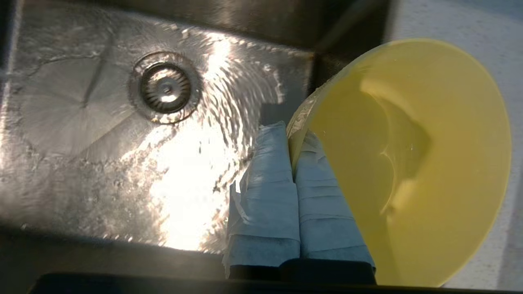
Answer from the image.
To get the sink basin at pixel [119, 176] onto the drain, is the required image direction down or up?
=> up
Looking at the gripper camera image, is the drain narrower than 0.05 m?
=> no
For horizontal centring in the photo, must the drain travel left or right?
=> right
